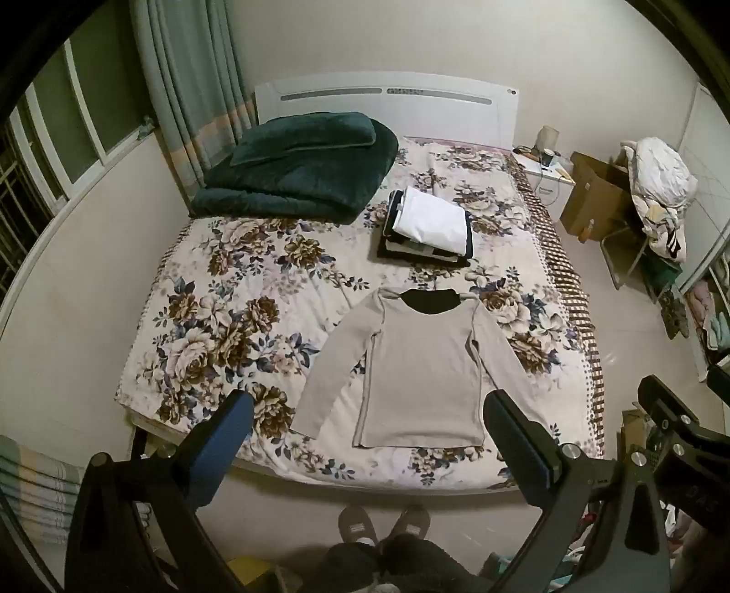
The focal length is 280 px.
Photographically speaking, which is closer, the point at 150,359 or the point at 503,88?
the point at 150,359

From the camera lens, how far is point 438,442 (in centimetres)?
65.7

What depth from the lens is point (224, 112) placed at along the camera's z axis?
1.293m

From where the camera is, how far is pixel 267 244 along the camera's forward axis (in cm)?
100.9

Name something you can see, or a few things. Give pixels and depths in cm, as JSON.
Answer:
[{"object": "light grey long-sleeved shirt", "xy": [415, 370], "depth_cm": 74.2}, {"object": "folded dark green blanket", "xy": [297, 173], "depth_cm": 103.0}]

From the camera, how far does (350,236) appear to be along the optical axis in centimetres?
103.0

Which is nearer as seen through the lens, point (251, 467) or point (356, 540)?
point (251, 467)

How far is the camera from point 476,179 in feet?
4.249

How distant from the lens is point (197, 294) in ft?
2.906

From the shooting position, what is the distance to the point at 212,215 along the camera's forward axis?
3.723 ft

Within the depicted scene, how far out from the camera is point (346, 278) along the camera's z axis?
3.016 ft

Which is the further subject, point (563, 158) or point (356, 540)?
point (563, 158)

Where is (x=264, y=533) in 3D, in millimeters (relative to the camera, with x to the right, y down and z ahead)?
(-430, 929, 830)

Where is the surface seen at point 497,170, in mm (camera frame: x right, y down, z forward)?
(761, -825, 1381)

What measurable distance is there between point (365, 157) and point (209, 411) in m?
1.155

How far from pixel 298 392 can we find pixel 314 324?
210 mm

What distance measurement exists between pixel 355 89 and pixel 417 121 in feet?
1.556

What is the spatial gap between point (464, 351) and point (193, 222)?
1296 mm
